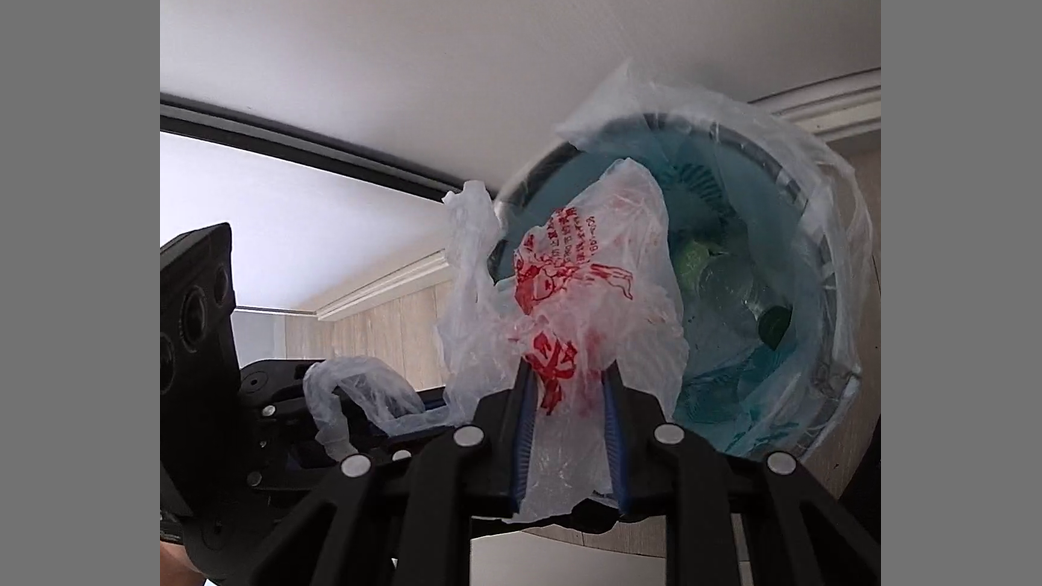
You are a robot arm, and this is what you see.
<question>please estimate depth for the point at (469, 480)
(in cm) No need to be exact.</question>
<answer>7cm or so.</answer>
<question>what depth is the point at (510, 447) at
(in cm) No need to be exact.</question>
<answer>8cm, roughly.</answer>
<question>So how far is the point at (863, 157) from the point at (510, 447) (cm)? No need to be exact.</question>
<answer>54cm</answer>
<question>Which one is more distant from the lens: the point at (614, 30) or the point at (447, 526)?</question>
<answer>The point at (614, 30) is further.</answer>
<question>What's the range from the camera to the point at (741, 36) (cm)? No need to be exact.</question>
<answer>About 22cm.</answer>
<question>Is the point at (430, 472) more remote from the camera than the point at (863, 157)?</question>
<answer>no</answer>
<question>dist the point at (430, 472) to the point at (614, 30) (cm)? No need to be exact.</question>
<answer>About 29cm apart.</answer>
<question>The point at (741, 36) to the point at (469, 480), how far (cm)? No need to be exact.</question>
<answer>Straight line: 37cm.</answer>
